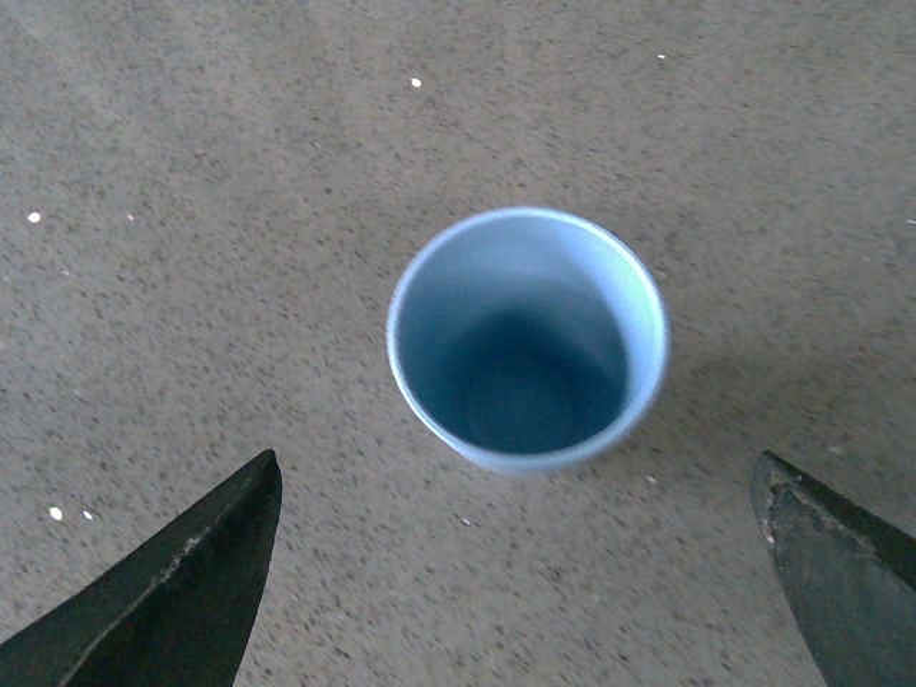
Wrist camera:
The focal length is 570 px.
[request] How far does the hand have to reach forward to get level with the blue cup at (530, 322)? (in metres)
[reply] 0.129 metres
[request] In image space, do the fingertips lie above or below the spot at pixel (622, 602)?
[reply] above
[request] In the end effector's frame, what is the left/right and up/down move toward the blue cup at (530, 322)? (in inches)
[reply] right by 0.8 inches / down by 1.4 inches
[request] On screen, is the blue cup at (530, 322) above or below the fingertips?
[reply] above
